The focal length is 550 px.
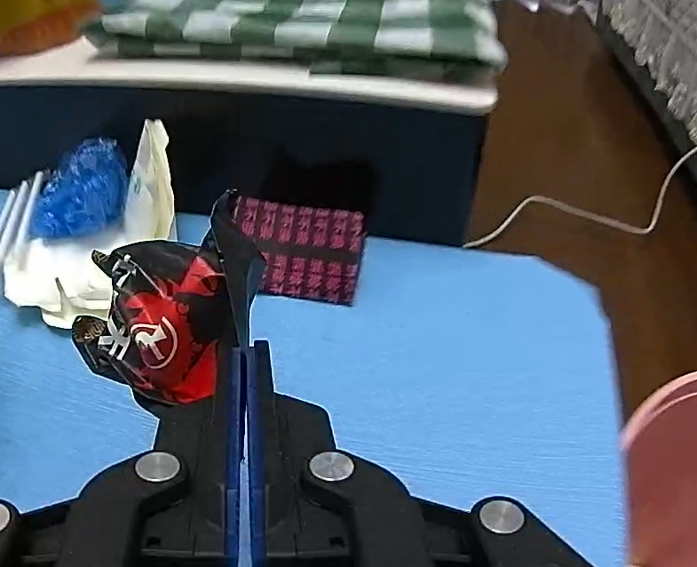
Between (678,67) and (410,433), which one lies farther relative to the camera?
(678,67)

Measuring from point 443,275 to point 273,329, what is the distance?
0.106m

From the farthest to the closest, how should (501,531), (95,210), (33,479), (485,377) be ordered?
(95,210) → (485,377) → (33,479) → (501,531)

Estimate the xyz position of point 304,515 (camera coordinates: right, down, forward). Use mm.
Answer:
(-5, 35, 77)

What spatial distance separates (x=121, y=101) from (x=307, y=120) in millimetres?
119

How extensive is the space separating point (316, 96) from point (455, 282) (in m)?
0.134

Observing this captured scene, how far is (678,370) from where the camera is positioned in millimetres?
653

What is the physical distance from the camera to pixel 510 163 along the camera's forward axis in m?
0.987

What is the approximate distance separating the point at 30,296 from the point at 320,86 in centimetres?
20.3

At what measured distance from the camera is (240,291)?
130 mm

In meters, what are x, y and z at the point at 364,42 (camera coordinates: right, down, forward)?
(0.012, -0.129, 0.276)

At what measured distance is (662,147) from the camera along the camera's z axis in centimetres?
106.5

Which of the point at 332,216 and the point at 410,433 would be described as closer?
the point at 410,433

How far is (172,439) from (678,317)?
0.828 meters

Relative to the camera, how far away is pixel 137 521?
0.067 meters

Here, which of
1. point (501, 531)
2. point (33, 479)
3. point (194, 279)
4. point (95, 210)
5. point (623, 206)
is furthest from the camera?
point (623, 206)

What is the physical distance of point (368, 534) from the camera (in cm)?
6.9

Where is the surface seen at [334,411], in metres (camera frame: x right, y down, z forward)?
(-0.006, 0.062, 0.259)

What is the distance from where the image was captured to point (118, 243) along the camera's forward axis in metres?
0.317

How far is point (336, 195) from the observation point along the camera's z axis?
32.8 centimetres

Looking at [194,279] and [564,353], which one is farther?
[564,353]

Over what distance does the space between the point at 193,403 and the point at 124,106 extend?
0.266 metres

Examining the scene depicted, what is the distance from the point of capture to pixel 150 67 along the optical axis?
0.972ft
